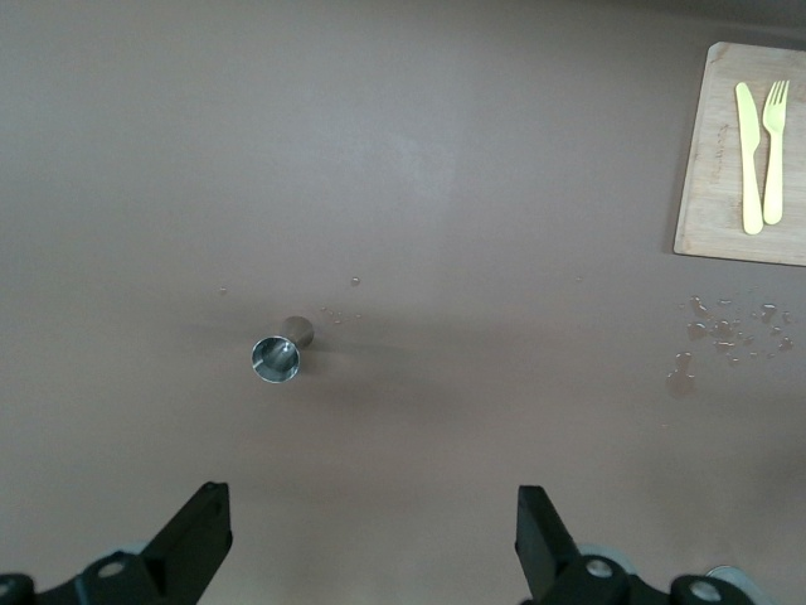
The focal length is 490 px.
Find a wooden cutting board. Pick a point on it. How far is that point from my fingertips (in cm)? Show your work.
Where the fingertips would meet: at (376, 492), depth ≈ 16.4 cm
Wooden cutting board: at (705, 189), depth ≈ 56.3 cm
Ahead = object depth - fingertip depth = 56.3 - 16.4 = 39.9 cm
Right of the fingertips ≈ 35.7 cm
Down from the fingertips ≈ -20.0 cm
Total distance = √(ahead² + right² + down²) = √(39.9² + 35.7² + (-20.0)²) = 57.2 cm
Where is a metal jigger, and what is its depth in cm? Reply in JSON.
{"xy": [278, 357], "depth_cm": 51.1}
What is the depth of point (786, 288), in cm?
60.9
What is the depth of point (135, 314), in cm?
57.5
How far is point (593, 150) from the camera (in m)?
0.565
